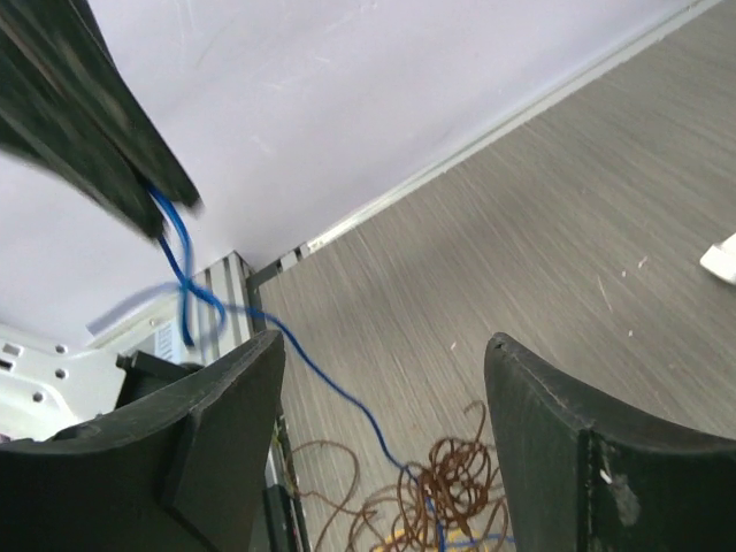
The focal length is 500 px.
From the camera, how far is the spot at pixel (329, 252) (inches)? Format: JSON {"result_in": 22.9}
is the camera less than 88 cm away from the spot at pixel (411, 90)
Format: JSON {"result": true}
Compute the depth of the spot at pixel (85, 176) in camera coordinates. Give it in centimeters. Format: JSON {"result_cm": 9.7}
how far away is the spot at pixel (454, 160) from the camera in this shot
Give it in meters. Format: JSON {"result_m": 0.592}
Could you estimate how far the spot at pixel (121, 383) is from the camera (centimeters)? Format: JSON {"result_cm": 33.9}
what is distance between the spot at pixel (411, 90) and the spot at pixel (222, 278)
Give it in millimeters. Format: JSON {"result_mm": 334}
